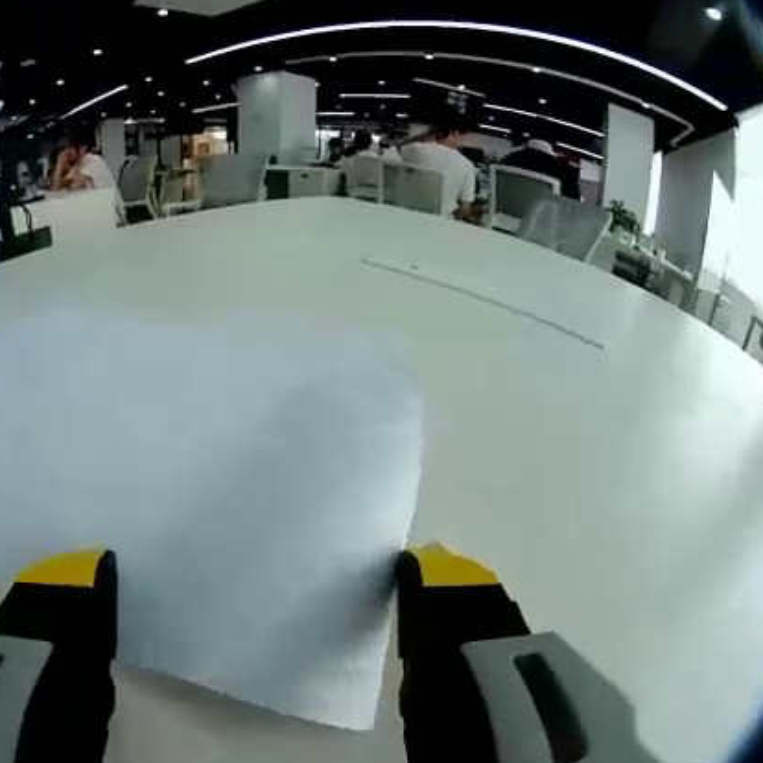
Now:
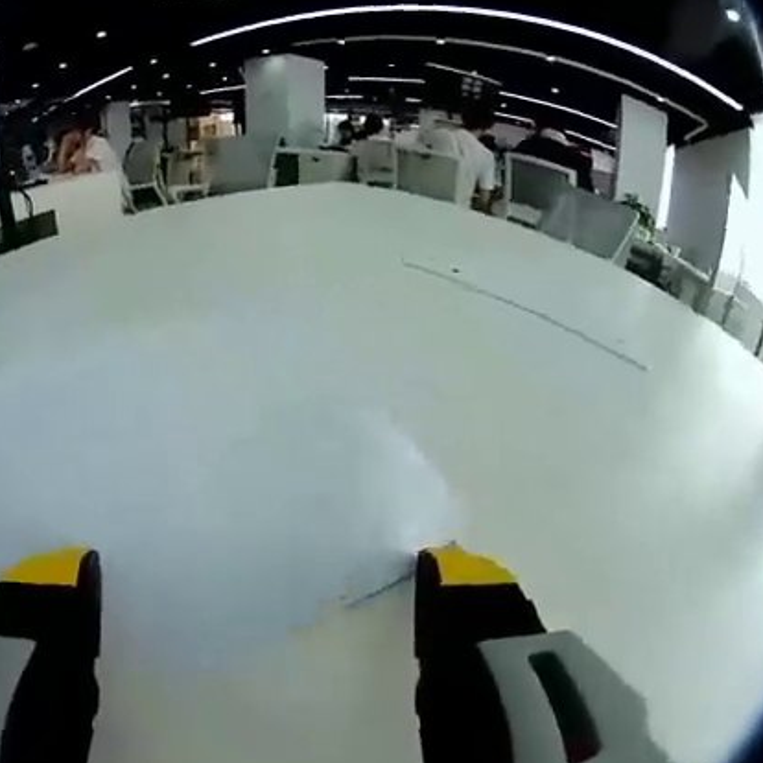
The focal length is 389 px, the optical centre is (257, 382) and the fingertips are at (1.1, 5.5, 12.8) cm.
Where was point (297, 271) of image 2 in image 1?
[281, 277]
